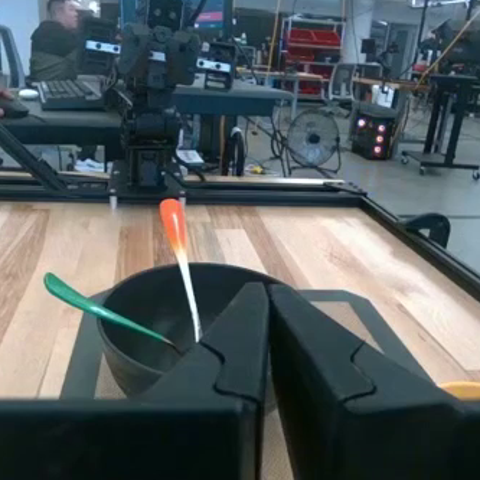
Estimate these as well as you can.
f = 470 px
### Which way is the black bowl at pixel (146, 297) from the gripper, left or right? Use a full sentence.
With respect to the fingers, the black bowl at pixel (146, 297) is located on the left.

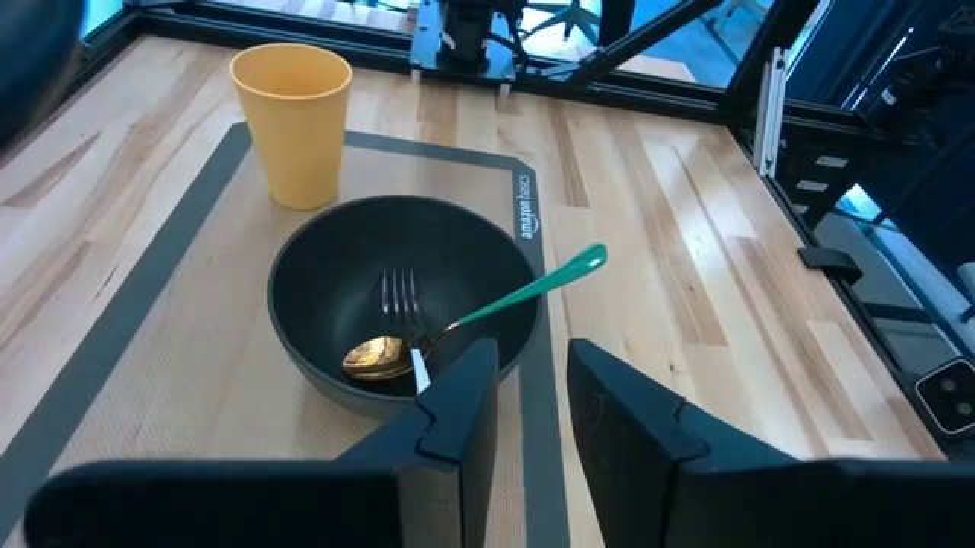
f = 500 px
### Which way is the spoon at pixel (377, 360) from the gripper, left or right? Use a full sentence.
With respect to the fingers, the spoon at pixel (377, 360) is located on the left.

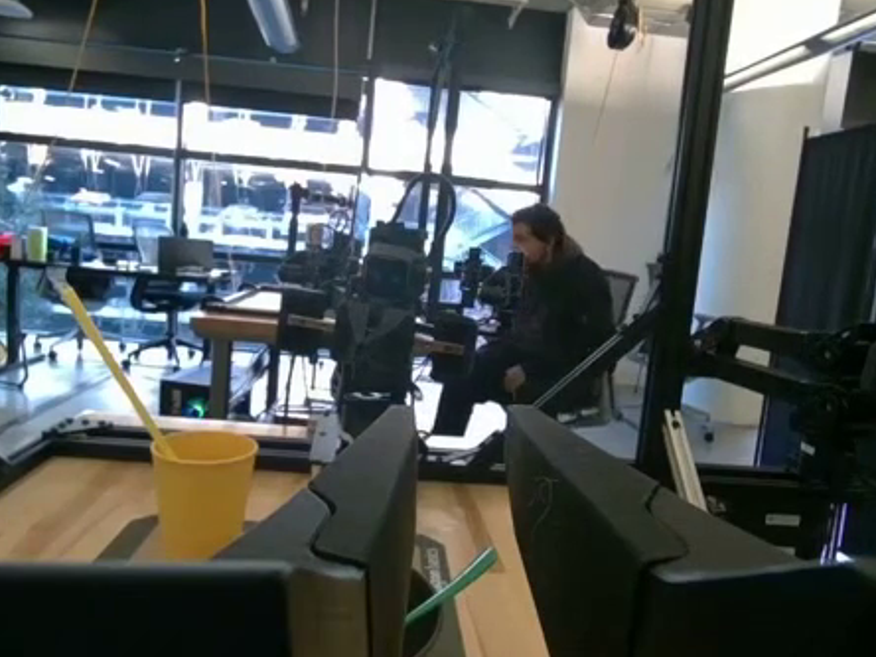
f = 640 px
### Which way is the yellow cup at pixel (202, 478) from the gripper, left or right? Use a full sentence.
With respect to the fingers, the yellow cup at pixel (202, 478) is located on the left.

